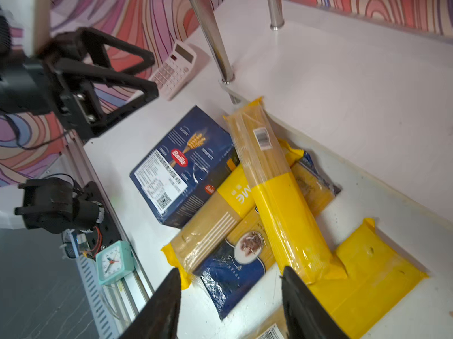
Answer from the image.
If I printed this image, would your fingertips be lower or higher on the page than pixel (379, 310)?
The fingertips are higher in the image.
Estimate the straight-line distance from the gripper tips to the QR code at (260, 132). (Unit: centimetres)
25 centimetres in a straight line.
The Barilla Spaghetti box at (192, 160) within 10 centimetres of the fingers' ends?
No
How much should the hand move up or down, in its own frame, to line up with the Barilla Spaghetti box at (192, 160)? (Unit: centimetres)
Shift 6 centimetres down.
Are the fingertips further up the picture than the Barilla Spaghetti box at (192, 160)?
No.
